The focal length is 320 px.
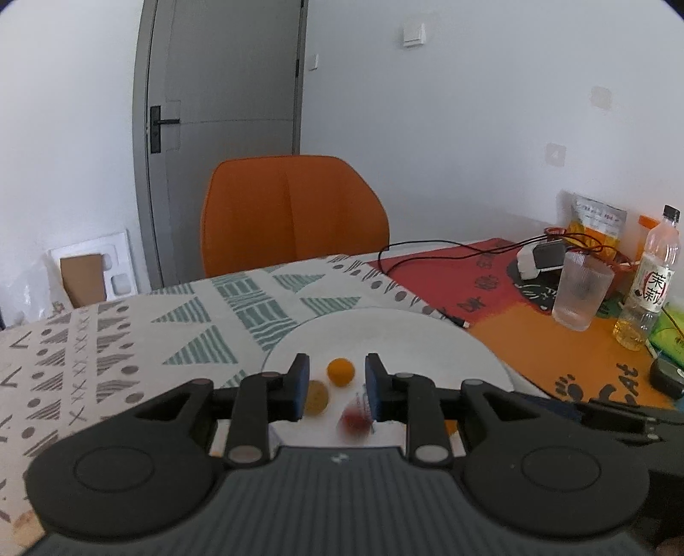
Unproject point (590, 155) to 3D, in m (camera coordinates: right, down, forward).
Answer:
(0.573, -0.298, 0.513)

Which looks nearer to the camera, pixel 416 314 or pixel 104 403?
pixel 104 403

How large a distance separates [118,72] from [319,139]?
1079mm

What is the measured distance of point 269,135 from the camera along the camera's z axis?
1.507 m

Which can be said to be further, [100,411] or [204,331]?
[204,331]

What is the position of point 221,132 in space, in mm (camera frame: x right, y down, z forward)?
(-586, -758, 1363)

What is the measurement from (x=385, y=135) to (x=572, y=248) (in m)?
0.825

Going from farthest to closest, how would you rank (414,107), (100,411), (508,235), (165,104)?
(165,104)
(414,107)
(508,235)
(100,411)

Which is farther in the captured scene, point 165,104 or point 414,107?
point 165,104

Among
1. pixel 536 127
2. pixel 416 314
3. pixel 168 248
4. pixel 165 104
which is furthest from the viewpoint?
pixel 168 248

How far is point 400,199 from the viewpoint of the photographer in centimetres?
109.7

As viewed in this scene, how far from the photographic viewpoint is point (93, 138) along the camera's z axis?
1011 mm

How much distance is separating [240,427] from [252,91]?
1.688 meters

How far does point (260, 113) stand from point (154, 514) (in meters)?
1.709

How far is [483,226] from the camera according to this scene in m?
0.833

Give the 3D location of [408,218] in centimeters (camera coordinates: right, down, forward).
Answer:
(24.0, -23.9, 109.0)

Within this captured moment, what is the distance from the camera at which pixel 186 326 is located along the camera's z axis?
335 millimetres

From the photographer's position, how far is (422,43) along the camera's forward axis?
79.3cm

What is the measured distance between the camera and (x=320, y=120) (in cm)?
140.7

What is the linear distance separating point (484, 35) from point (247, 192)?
0.794m

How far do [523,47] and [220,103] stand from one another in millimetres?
1328

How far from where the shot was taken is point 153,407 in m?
0.074

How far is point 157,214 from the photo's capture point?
134.5 cm
